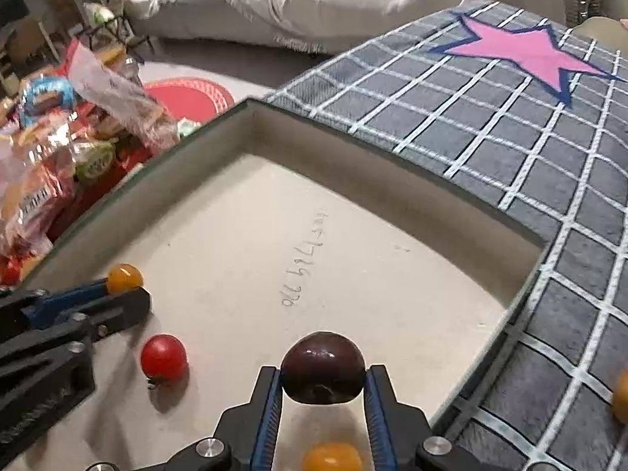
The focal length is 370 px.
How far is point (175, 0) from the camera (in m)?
1.384
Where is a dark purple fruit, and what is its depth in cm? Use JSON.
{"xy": [323, 369], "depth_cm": 11.4}
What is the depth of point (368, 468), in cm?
13.2
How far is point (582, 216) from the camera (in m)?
0.179
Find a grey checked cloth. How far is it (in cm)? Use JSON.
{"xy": [569, 165], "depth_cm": 20.2}
